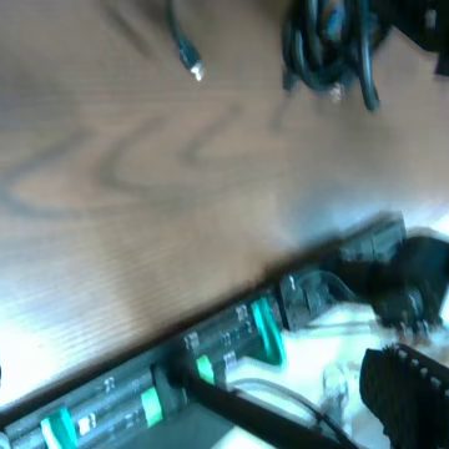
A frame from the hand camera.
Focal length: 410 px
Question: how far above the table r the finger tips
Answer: 26.7 cm

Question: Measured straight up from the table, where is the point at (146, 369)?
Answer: 1.9 cm

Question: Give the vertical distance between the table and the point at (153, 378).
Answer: 2.0 cm

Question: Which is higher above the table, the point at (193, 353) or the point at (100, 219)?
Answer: the point at (193, 353)

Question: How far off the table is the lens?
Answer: 34.7 cm

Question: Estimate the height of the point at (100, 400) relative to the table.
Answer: 1.9 cm

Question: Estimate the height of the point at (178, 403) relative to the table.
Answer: 2.2 cm

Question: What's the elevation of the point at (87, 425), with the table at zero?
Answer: 1.9 cm

